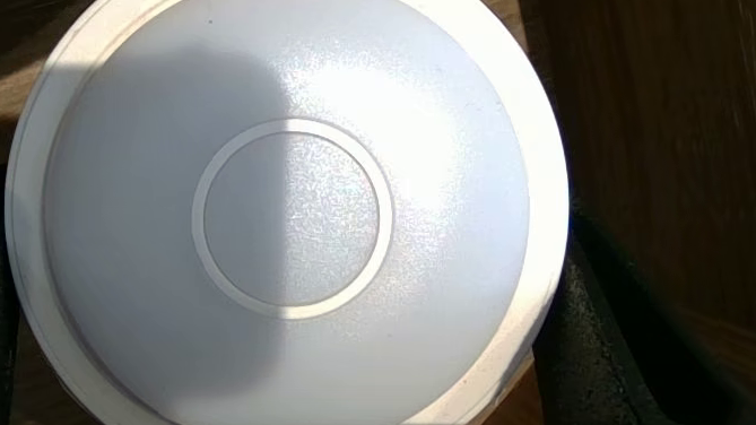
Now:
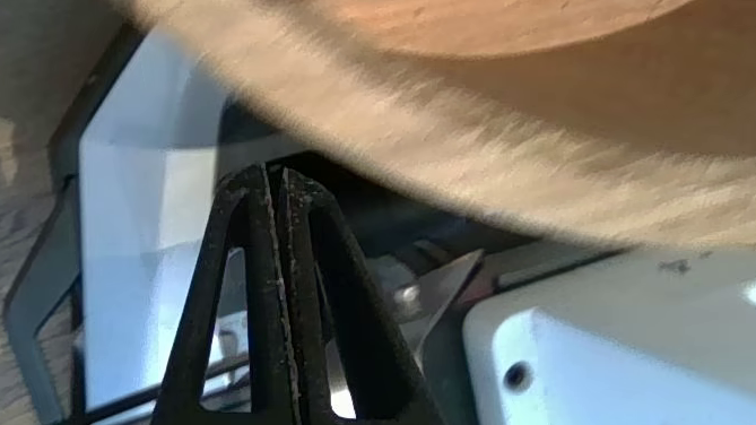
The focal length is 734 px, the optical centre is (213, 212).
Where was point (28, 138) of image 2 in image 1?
out of view
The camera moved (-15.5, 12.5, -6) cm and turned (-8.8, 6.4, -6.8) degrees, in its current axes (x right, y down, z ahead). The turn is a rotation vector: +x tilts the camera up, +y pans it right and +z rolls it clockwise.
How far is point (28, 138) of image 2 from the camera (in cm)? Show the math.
In image 1: out of view, so can't triangulate
Depth by eye ≈ 70.7 cm
